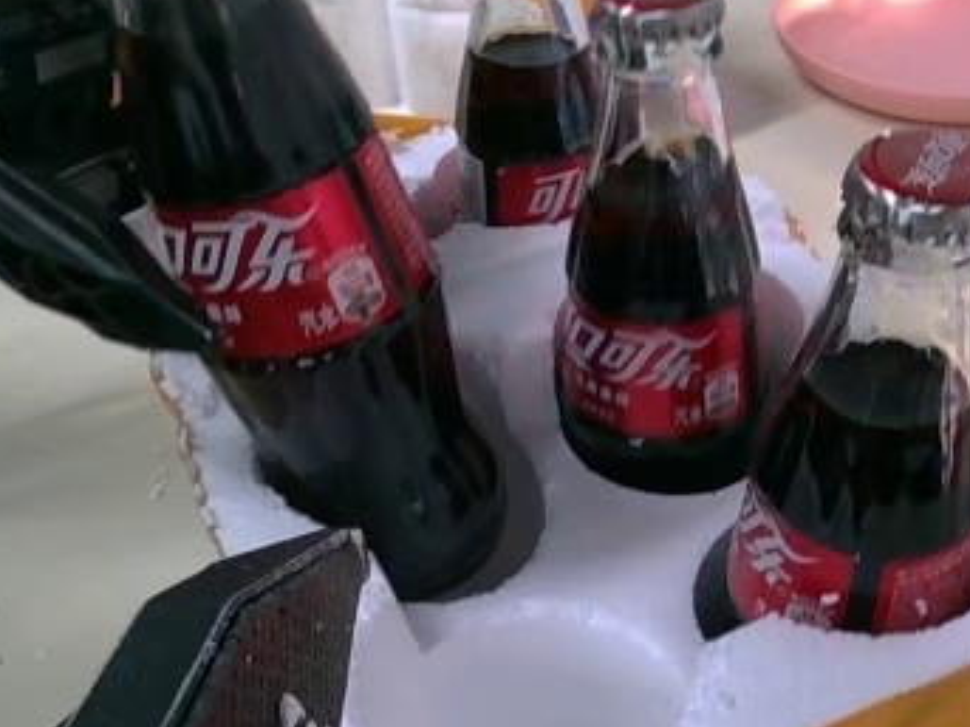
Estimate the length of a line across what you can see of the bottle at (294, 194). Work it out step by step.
Physical size: about 4.8 cm
Edge pixels: (165, 247), (388, 156)
Apparent size = sqrt((388 - 165)^2 + (247 - 156)^2) = 241 px
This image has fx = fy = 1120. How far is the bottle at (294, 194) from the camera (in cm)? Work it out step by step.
Depth = focal length * physical size / apparent size = 1120 * 4.8 / 241 = 22.3 cm
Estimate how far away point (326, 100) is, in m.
0.215
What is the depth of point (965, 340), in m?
0.197
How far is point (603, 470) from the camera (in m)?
0.297
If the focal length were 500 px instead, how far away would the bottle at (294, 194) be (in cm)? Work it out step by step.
Depth = focal length * physical size / apparent size = 500 * 4.8 / 241 = 10.0 cm
